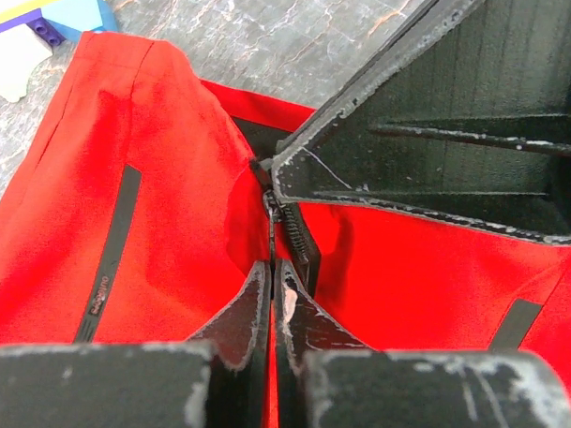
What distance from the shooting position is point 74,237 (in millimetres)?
287

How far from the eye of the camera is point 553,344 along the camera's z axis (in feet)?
0.78

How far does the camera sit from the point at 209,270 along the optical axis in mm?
258

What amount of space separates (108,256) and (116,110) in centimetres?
10.4

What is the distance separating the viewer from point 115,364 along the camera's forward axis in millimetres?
33

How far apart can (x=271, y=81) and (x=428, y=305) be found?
0.21m

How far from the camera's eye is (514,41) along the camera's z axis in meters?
0.09

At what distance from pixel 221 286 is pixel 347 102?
179mm

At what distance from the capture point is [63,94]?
0.30m

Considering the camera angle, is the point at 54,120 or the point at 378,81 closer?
the point at 378,81

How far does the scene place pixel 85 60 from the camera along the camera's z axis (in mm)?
292

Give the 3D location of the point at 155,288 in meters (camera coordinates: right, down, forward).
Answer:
(-0.092, 0.053, 0.283)

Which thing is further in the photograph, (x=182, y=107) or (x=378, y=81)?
(x=182, y=107)

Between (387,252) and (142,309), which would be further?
(142,309)

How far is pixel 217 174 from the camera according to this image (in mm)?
243

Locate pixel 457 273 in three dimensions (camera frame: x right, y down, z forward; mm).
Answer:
(104, 37, 246)

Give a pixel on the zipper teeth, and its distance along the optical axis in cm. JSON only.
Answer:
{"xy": [299, 239], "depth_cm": 15.7}

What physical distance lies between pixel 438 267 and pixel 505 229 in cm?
15.5
